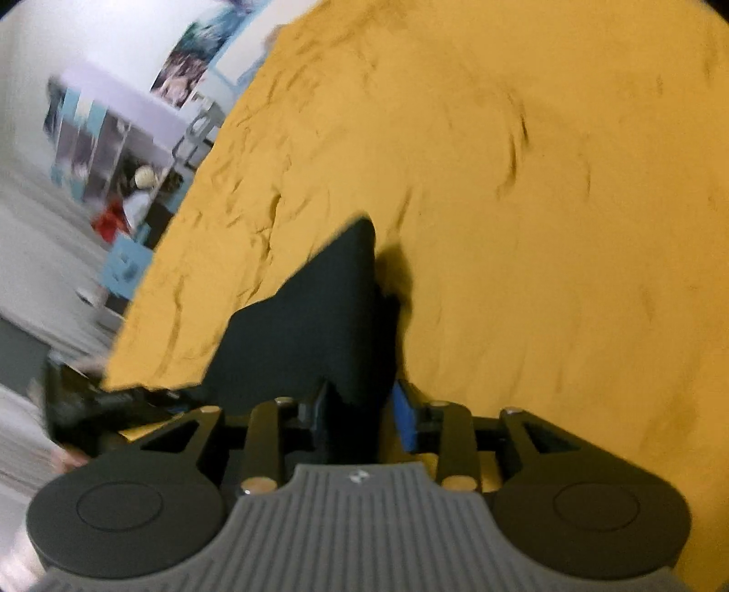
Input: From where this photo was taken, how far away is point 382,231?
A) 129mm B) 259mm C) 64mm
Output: B)
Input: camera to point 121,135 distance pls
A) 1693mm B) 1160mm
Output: A)
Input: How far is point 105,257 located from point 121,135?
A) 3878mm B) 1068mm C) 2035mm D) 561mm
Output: B)
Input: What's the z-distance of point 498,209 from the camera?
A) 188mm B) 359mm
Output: A)
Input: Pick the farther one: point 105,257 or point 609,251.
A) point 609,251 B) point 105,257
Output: B)
